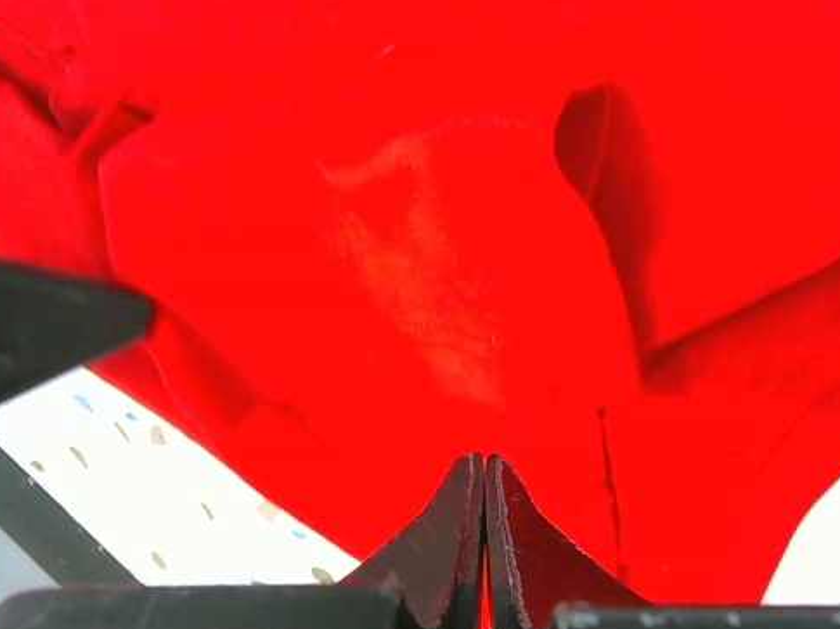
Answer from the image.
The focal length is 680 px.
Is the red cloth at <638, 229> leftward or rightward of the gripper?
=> right
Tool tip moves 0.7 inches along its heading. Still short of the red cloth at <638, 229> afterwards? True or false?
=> true
